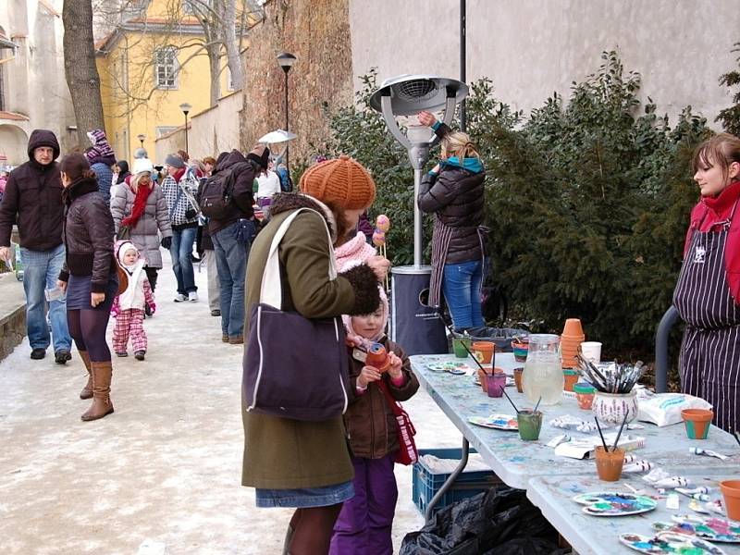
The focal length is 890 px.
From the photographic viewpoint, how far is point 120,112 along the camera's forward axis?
48.1 meters

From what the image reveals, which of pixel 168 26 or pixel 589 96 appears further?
pixel 168 26

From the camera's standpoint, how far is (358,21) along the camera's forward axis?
17.3m

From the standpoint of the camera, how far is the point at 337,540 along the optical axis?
3.31m

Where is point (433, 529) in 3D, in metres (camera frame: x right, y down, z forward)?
(0.24, 0.95, 3.37)

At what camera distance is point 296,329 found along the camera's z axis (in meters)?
2.59

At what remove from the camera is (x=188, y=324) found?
9.66 meters

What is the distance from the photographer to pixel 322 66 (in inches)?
757

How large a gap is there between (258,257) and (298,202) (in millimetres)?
214

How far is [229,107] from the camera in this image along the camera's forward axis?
27.2 meters

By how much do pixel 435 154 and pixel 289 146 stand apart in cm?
1306

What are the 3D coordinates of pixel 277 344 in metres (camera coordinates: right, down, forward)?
(-0.26, 0.19, 2.56)

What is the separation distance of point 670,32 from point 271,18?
16.3 meters

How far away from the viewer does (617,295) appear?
6.04m

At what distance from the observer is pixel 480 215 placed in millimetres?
6605

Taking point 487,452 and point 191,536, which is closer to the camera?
point 487,452

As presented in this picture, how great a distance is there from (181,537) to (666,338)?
227 cm

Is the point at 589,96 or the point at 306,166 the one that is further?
the point at 306,166

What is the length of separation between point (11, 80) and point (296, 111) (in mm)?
26223

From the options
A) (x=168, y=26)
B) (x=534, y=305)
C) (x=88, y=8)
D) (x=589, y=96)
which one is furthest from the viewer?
(x=168, y=26)

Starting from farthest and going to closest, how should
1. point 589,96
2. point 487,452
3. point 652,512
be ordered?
point 589,96, point 487,452, point 652,512

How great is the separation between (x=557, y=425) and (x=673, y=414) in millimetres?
387

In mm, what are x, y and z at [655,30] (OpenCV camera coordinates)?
(2523, -2180, 7871)
